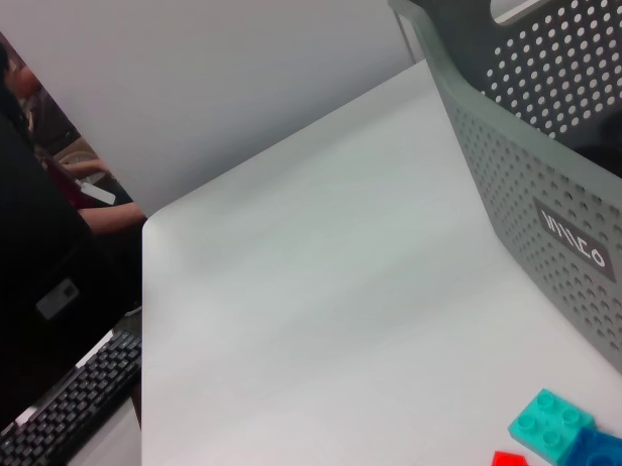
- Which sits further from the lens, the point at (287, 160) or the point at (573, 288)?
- The point at (287, 160) is further away.
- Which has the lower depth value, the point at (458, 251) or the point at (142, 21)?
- Pretty sure it's the point at (458, 251).
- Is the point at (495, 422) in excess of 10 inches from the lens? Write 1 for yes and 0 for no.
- 1
